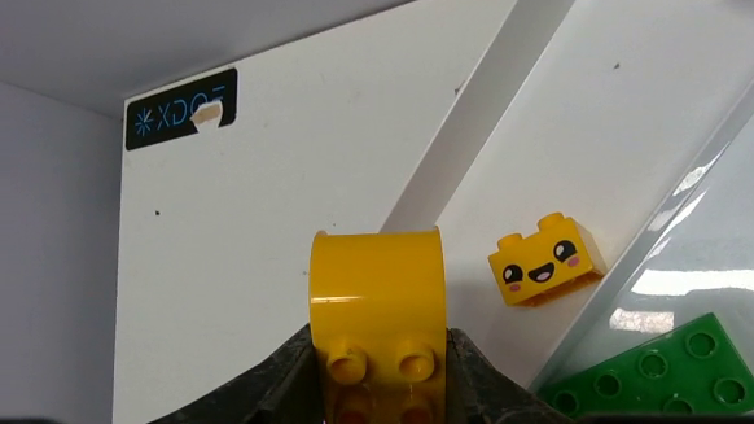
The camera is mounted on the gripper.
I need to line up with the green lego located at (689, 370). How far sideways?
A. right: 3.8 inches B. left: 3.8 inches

A

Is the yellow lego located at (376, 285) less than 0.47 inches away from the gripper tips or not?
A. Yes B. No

B

